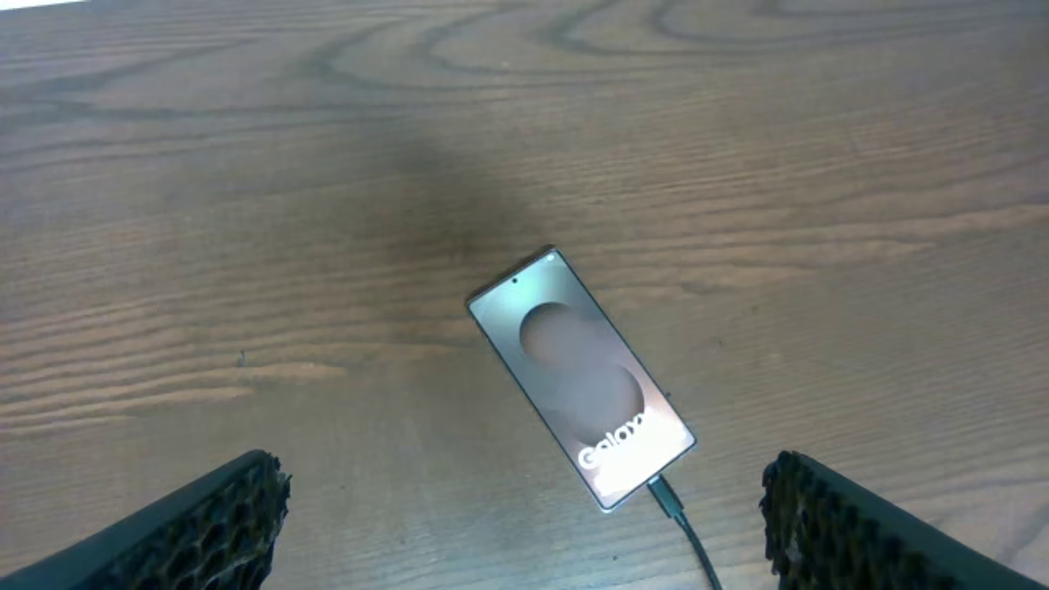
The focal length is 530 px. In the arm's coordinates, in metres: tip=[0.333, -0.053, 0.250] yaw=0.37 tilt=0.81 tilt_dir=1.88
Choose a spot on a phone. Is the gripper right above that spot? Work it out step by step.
Phone: pixel (620, 433)
Where the gripper would land: (499, 486)
Offset right in the image ≈ 0.076 m
Offset up in the image ≈ 0.033 m
Image right, in the arm's axes = (cos(yaw), sin(yaw)) = (cos(0.37), sin(0.37)) = (0.932, 0.362)
Image up, in the arm's axes = (-sin(yaw), cos(yaw)) = (-0.362, 0.932)
Move = offset right × image right + offset up × image up = 0.076 × (0.932, 0.362) + 0.033 × (-0.362, 0.932) = (0.059, 0.058) m
New position = tip + move = (0.333, -0.053) + (0.059, 0.058) = (0.392, 0.005) m
Length of the move = √(0.059² + 0.058²) = 0.083 m
Lined up (within 0.02 m)? 0.083 ≥ 0.02, so no
